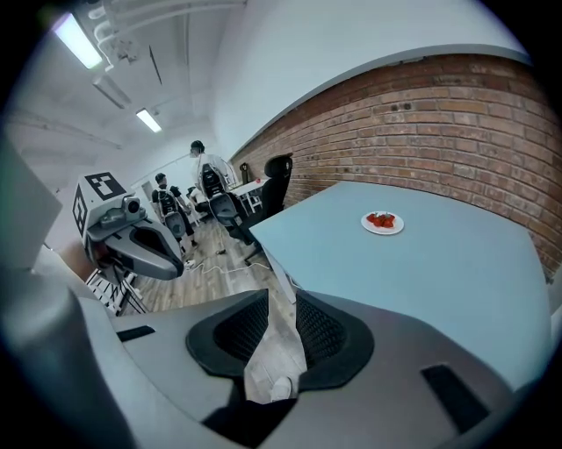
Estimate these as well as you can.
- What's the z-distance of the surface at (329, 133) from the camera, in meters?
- ~0.850 m
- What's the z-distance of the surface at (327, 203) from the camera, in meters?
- ~0.696 m
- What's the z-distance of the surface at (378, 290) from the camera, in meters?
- ~0.247 m
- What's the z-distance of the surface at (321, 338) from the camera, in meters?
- ~0.069 m
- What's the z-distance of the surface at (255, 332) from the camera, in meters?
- ~0.083 m
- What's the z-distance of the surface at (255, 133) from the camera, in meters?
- ~1.501 m
